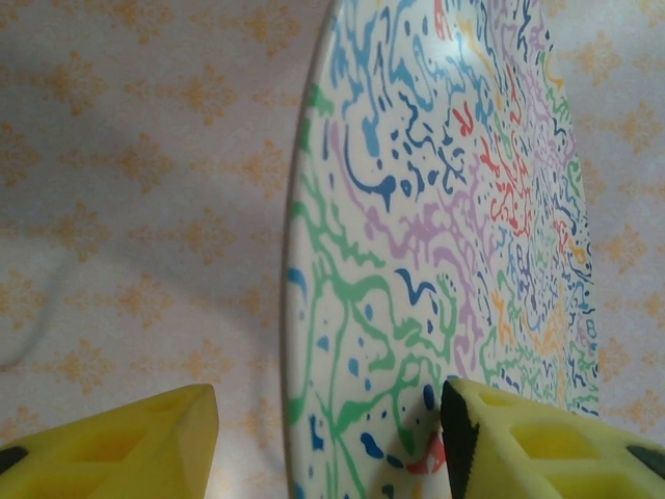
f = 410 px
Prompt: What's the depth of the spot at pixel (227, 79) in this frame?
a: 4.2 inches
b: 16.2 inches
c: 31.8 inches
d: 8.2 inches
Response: b: 16.2 inches

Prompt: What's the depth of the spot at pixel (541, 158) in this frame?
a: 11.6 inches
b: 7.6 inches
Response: b: 7.6 inches

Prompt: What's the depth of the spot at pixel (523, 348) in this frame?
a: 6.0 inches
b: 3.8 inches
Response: a: 6.0 inches

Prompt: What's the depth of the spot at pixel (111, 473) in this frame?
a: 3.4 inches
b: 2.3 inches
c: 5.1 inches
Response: b: 2.3 inches

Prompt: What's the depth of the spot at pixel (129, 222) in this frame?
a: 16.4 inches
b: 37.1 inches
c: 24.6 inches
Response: a: 16.4 inches

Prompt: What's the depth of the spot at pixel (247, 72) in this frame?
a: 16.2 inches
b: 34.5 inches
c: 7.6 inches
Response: a: 16.2 inches

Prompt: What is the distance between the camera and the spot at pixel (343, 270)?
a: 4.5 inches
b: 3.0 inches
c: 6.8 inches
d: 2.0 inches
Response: b: 3.0 inches

